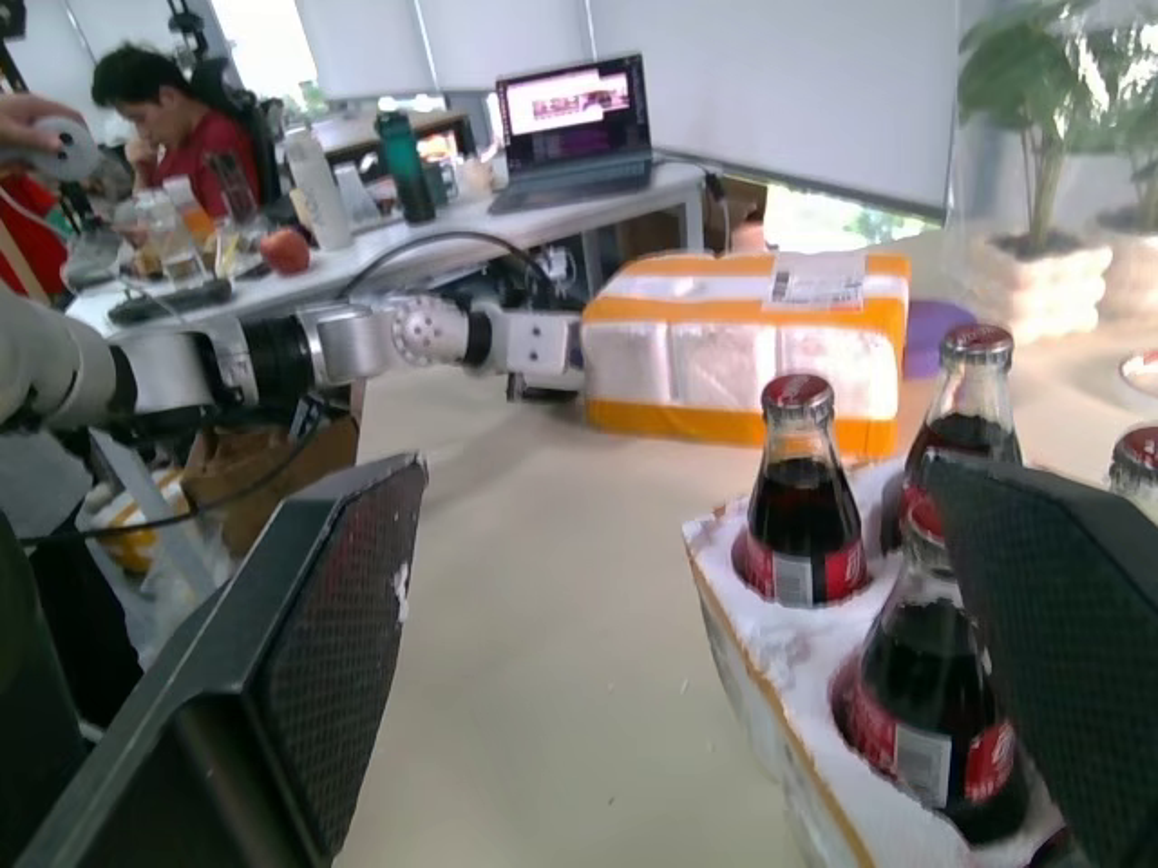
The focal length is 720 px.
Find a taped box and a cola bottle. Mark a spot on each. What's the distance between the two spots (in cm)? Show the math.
Taped box: at (778, 655), depth ~ 27.9 cm
Cola bottle: at (798, 552), depth ~ 29.7 cm
Offset across the image ~ 4.0 cm
Depth offset = 29.7 - 27.9 = 1.8 cm
Straight-line distance = sqrt(offset across the image**2 + depth offset**2) = sqrt(4.0**2 + 1.8**2) = 4.4 cm
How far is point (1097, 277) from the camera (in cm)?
58.8
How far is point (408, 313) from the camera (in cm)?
53.9
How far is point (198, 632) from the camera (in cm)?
6.2
